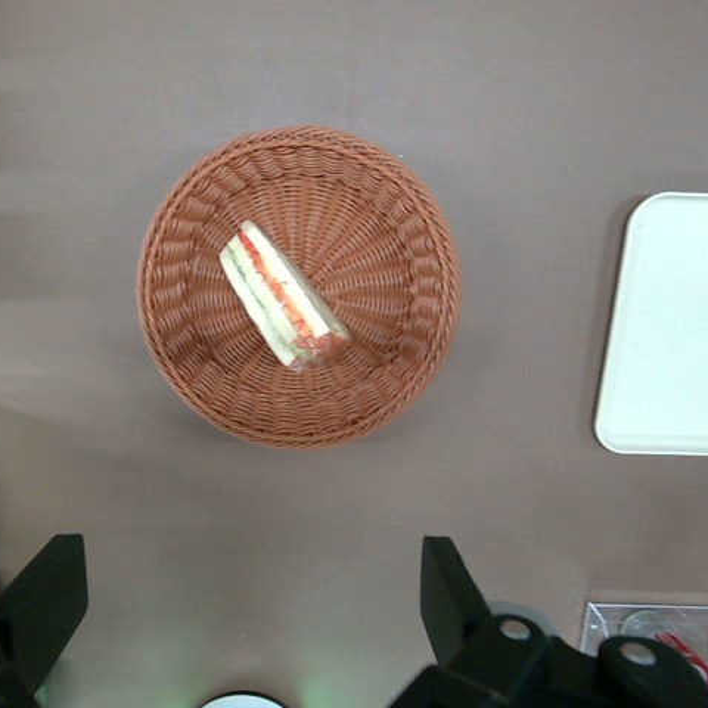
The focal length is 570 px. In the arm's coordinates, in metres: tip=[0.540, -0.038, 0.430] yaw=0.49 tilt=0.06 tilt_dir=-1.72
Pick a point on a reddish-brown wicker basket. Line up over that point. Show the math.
Reddish-brown wicker basket: at (357, 221)
Going straight down, the gripper lands at: (295, 347)
Error right in the image ≈ 0.056 m
Error up in the image ≈ 0.101 m
Image right, in the arm's axes = (cos(yaw), sin(yaw)) = (cos(0.49), sin(0.49)) = (0.882, 0.471)
Image up, in the arm's axes = (-sin(yaw), cos(yaw)) = (-0.471, 0.882)
Move = error right × image right + error up × image up = 0.056 × (0.882, 0.471) + 0.101 × (-0.471, 0.882) = (0.002, 0.115) m
New position = tip + move = (0.540, -0.038) + (0.002, 0.115) = (0.542, 0.077) m
Length of the move = √(0.002² + 0.115²) = 0.115 m
Lined up already (within 0.02 m)? 0.115 ≥ 0.02, so no
